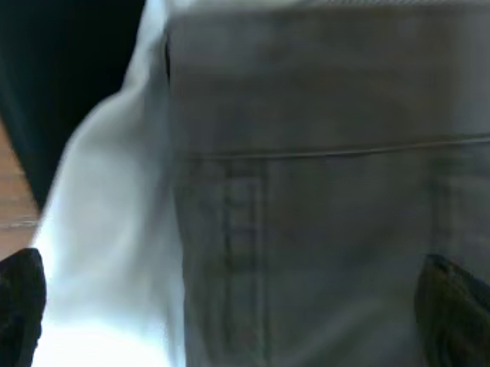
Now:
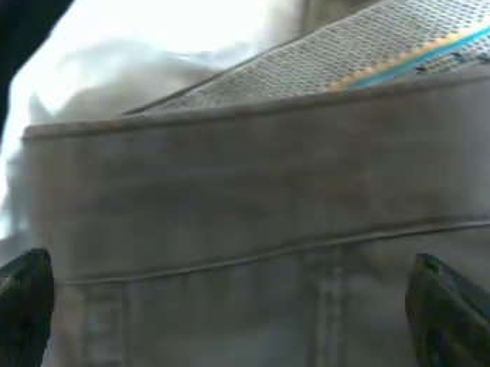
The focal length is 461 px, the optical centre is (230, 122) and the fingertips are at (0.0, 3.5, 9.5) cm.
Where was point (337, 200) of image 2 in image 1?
[468, 102]
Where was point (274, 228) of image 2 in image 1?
[408, 123]
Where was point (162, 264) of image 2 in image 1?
[300, 147]
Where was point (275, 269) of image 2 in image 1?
[403, 161]
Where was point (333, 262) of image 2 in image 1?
[455, 160]
